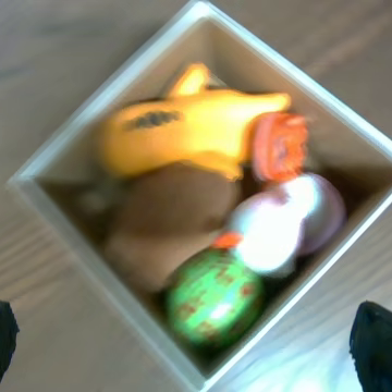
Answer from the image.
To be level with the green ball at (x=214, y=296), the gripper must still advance 10.6 centimetres.
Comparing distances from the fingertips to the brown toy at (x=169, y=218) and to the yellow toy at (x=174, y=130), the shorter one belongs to the brown toy.
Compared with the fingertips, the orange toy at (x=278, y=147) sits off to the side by 7.5 centimetres to the right.
